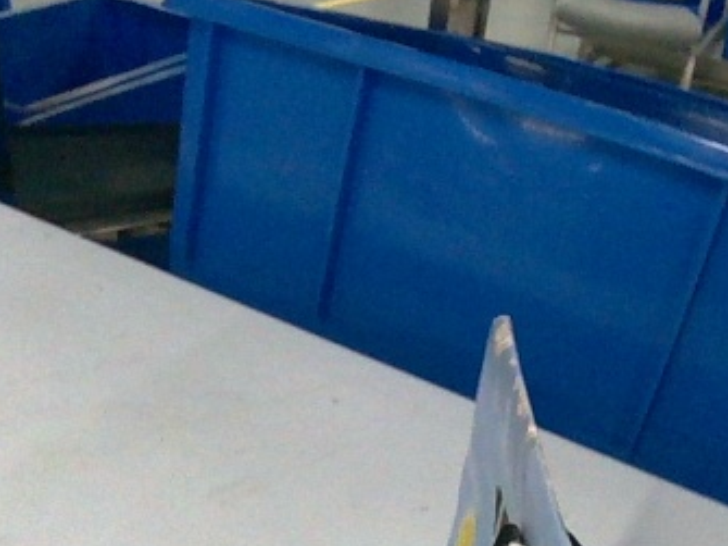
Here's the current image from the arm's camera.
I'm trying to figure out if the spot at pixel [198, 355] or the table near [64, 473] is closer to the camera. Which?
=> the table near [64, 473]
How far is the spot at pixel [244, 531] from where the picture was taken?
=> 31.1 cm
How far do you reckon the spot at pixel [396, 116] is from the table near [64, 473]?
=> 23.7 cm
Report the point-to-point distance between the spot at pixel [644, 466] and the spot at pixel [244, 531].
=> 21.4 cm
Work out how far the spot at pixel [650, 268] is from the camera's viewpoint.
=> 40.1 cm
Depth reading at the spot at pixel [114, 433]?
=> 35.3 cm
